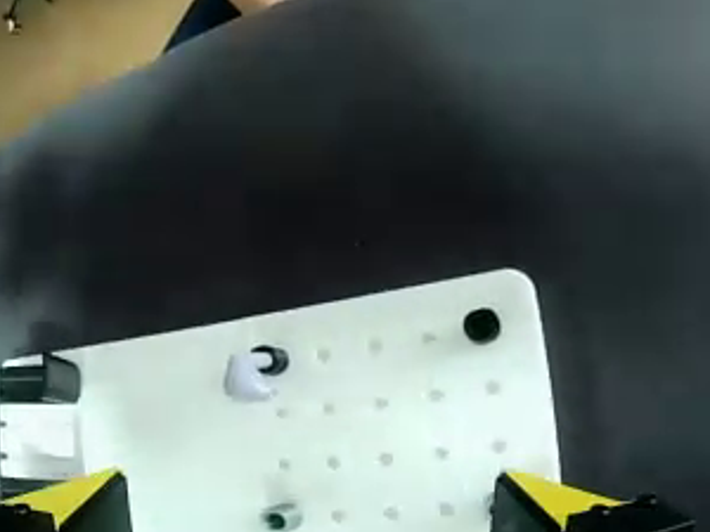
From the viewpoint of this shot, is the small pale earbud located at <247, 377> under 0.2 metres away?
yes
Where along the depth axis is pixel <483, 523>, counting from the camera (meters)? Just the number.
0.148
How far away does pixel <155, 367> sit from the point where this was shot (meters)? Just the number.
0.209
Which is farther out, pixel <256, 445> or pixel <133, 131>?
pixel <133, 131>
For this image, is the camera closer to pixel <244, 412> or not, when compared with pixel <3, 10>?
yes
